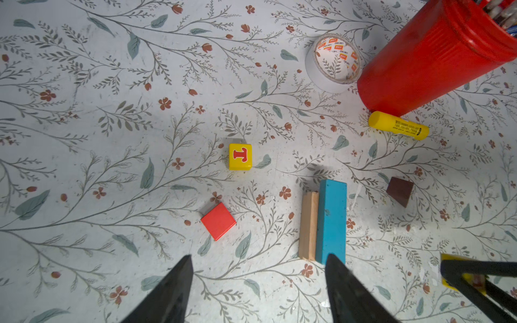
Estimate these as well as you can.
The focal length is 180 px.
### Which statement about distance from the camera is false: the teal bar is nearer or the tape roll is nearer?
the tape roll is nearer

### If the tape roll's image x-coordinate (increasing rightward) were mistakenly reported using the red cube located at column 218, row 220's, would the value be too large or too small?
too small

### If a robot sorting these two by position mixed up its rule and ordered them left-to-right instead of right-to-left, which comes first, the yellow printed tube or the red cube located at column 218, row 220?
the red cube

### If a sonar at the camera pinged, whose echo would come back first, the tape roll or the teal bar?
the teal bar

